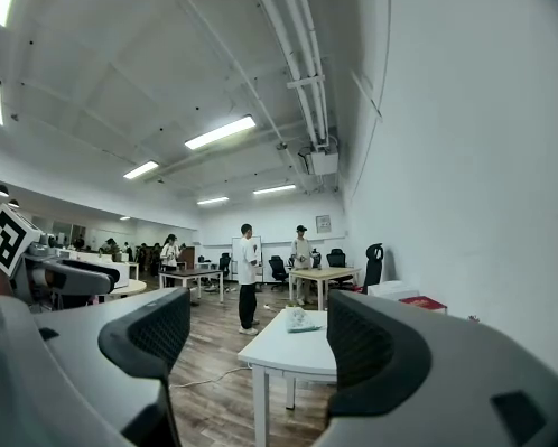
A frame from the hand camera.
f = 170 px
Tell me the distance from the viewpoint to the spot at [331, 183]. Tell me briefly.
Estimated at 17.0 ft.
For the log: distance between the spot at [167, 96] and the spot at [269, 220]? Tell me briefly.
Straight line: 15.6 ft.
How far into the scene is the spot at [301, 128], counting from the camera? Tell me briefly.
Roughly 10.1 ft.
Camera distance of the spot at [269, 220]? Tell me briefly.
Roughly 19.9 ft from the viewpoint.
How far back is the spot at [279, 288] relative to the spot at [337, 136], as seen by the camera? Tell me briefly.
7.0 ft, approximately.
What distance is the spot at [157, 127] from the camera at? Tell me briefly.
Depth: 8.8 ft.
